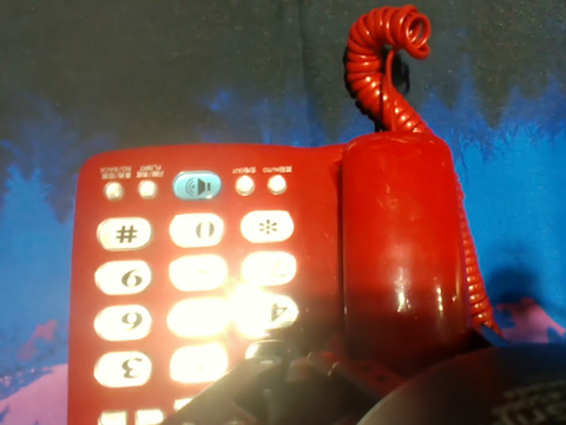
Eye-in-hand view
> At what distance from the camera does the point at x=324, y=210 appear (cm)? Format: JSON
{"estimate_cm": 23.9}
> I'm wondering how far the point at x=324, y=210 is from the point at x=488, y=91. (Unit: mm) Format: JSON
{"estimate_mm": 111}
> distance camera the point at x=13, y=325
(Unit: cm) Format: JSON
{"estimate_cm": 26.6}
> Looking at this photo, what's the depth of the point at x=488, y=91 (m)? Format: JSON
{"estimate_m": 0.270}
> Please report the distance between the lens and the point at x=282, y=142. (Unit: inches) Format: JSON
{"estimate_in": 10.5}
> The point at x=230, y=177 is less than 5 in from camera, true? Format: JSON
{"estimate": false}
